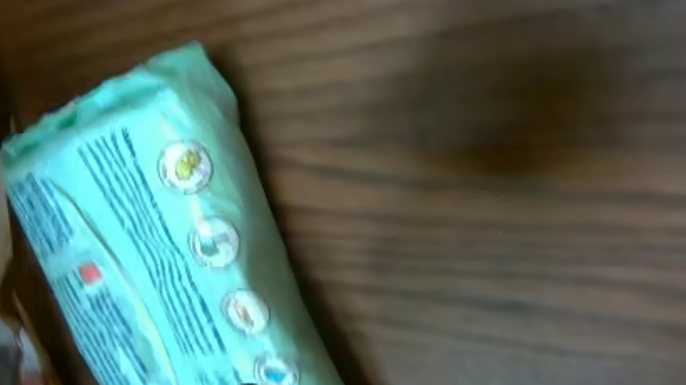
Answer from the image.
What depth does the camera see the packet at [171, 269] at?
138 mm from the camera.

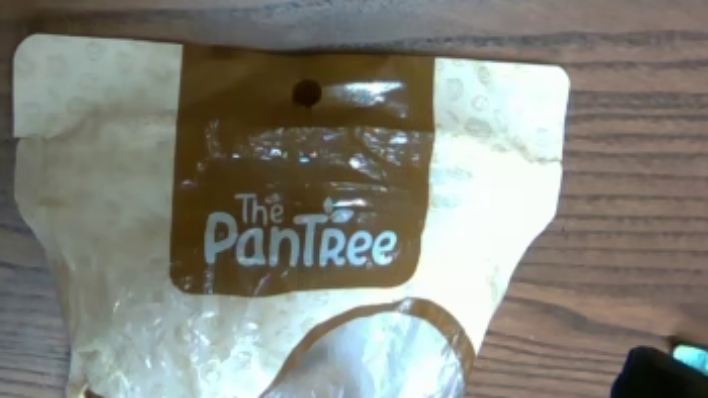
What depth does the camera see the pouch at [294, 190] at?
173 mm from the camera.

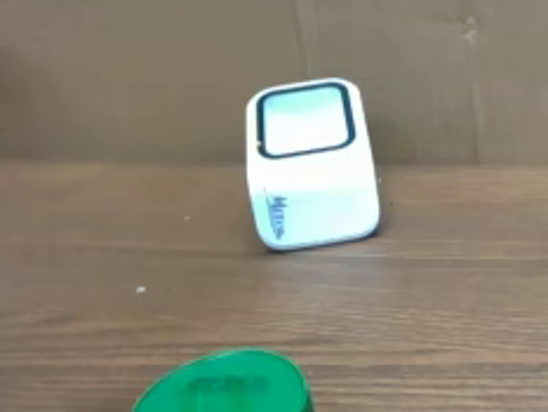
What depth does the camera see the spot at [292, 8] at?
656 mm from the camera.

